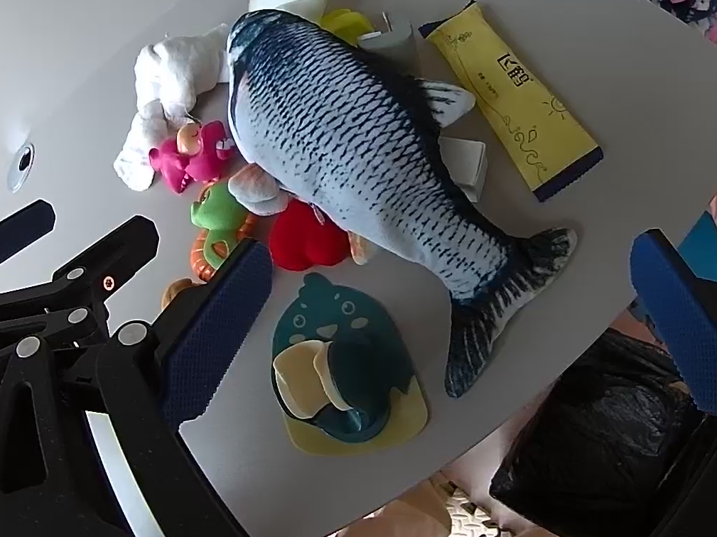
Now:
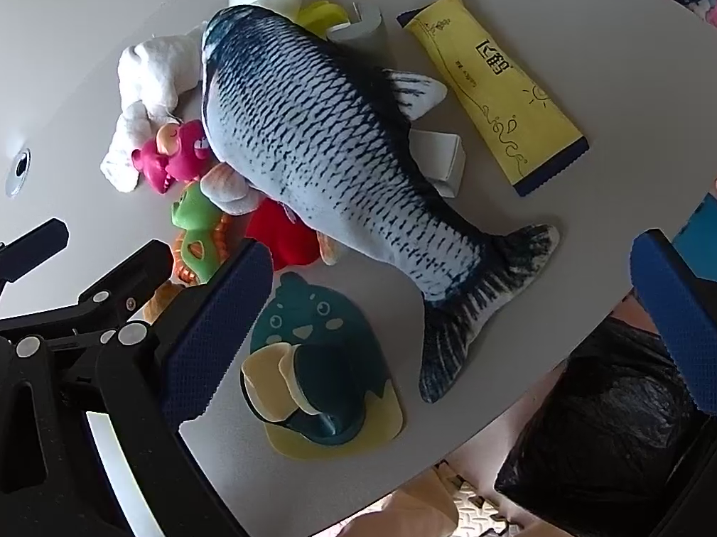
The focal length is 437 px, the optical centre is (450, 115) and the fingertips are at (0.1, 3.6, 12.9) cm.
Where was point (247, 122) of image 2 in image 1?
[281, 124]
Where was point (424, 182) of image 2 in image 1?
[453, 186]
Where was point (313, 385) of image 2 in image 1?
[344, 381]
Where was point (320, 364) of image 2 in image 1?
[348, 361]
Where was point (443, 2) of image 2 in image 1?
[465, 15]
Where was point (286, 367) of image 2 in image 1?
[320, 364]
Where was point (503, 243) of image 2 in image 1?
[527, 245]
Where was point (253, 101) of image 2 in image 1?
[287, 104]
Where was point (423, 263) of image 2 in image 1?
[453, 262]
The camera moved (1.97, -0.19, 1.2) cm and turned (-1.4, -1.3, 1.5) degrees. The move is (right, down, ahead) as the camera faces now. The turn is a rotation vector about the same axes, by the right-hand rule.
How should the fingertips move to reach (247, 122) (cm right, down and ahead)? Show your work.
In image 1: (281, 124)
Lens distortion: too large to triangulate
Estimated depth: about 20.2 cm
Right of the camera: about -10.1 cm
Down from the camera: about 0.3 cm
From the fingertips = (right, down, depth) - fingertips = (-10.1, 0.3, 20.2) - (0.1, 3.6, 12.9) = (-10.2, -3.3, 7.3) cm
Is that point where the fingertips would close? no
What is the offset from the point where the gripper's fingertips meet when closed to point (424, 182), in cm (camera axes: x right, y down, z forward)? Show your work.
In image 1: (453, 186)
Lens distortion: small
Without the rotation = (453, 186) rotated by (1.4, 1.3, -1.5) degrees = (465, 175)
Parallax in x = 465 - 424 = 41 px
Pixels from centre = 465 - 450 = 15 px
Depth = (focal length * move right - pixels from centre * move ahead) / parallax = (437 * 1.97 - 15 * 1.2) / 41 = (860.89 - 18) / 41 = 842.89 / 41 = 20.6 cm
Right of the camera = (x - centre x) * depth / focal length = (424 - 450) * 20.6 / 437 = -1.2 cm
Down from the camera = (y - centre y) * depth / focal length = (182 - 115) * 20.6 / 437 = 3.2 cm
From the fingertips = (right, down, depth) - fingertips = (-1.2, 3.2, 20.6) - (0.1, 3.6, 12.9) = (-1.3, -0.4, 7.7) cm
Is that point where the fingertips would close? no
